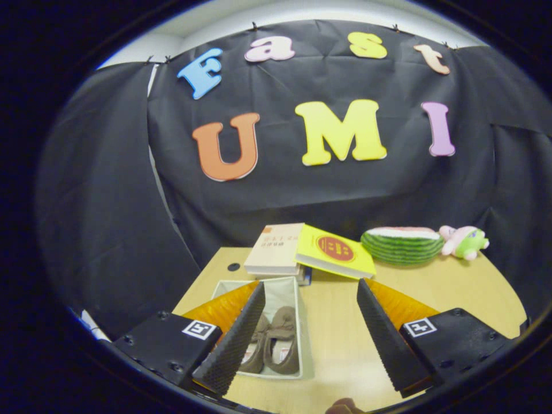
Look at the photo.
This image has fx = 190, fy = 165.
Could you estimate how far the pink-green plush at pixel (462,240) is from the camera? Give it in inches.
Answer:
15.1
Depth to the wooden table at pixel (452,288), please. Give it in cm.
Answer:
31.0
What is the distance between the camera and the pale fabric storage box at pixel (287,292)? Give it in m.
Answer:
0.403
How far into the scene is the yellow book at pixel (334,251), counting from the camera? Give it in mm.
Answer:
545
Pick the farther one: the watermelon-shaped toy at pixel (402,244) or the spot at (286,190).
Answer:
spot at (286,190)
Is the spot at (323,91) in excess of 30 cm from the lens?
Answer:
Yes.
